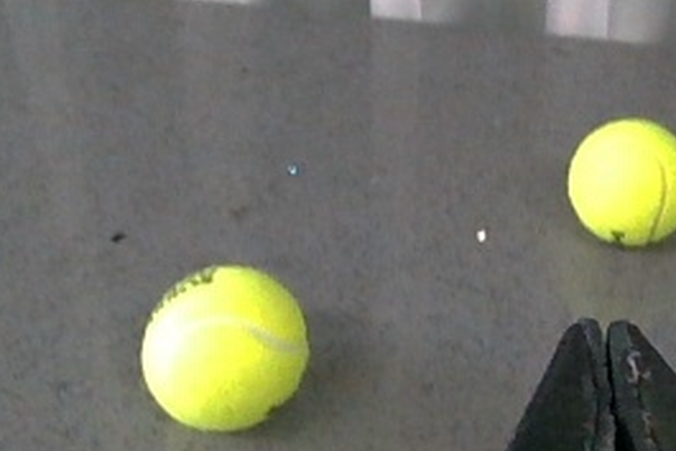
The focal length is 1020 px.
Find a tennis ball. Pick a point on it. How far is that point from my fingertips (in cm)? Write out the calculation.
Where the fingertips would meet: pixel (583, 364), depth ≈ 10.2 cm
Tennis ball: pixel (225, 340), depth ≈ 40.5 cm
Ahead = object depth - fingertip depth = 40.5 - 10.2 = 30.3 cm
Right of the fingertips ≈ -11.5 cm
Down from the fingertips ≈ 5.4 cm
Total distance = √(ahead² + right² + down²) = √(30.3² + (-11.5)² + 5.4²) = 32.9 cm
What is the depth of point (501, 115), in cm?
66.5
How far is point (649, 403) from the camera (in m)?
0.084
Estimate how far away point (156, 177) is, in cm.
58.6
